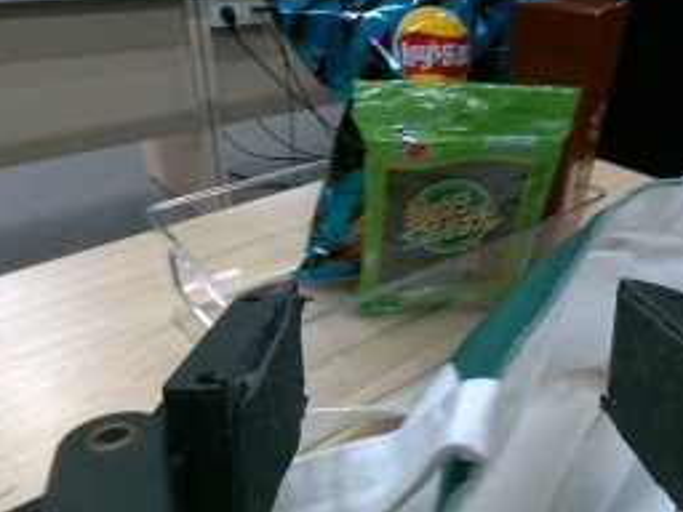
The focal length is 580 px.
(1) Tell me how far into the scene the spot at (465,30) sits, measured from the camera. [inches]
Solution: 13.5 in
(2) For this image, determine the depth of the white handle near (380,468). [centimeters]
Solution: 13.3 cm
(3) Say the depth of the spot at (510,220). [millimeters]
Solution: 350 mm
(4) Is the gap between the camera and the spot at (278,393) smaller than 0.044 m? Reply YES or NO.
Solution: NO
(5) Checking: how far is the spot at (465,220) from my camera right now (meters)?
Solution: 0.351 m
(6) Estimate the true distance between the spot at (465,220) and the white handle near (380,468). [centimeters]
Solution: 23.9 cm
